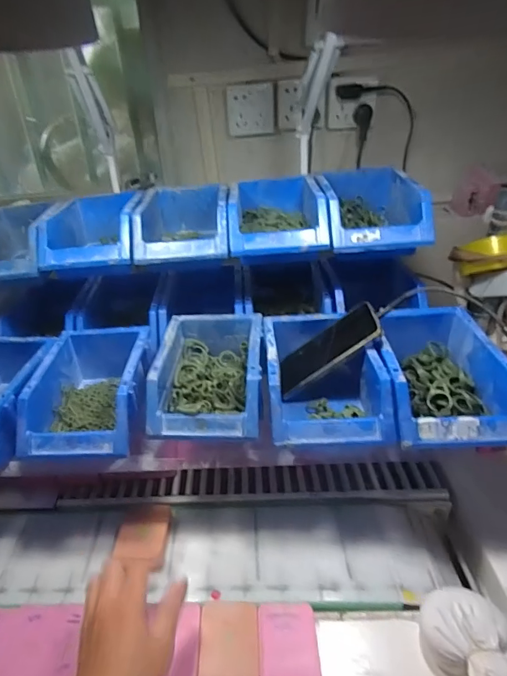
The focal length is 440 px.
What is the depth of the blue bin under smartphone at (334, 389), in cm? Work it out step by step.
Edges: (330, 314), (330, 446)
Physical span across the line of sight: about 15.3 cm
Span in the image = 446 - 314 = 132 px
Distance = focal length * physical span / span in the image = 440 * 15.3 / 132 = 51.0 cm
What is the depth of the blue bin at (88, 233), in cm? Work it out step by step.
Edges: (37, 233), (130, 233)
Physical span across the line of sight: about 13.5 cm
Span in the image = 130 - 37 = 93 px
Distance = focal length * physical span / span in the image = 440 * 13.5 / 93 = 63.9 cm
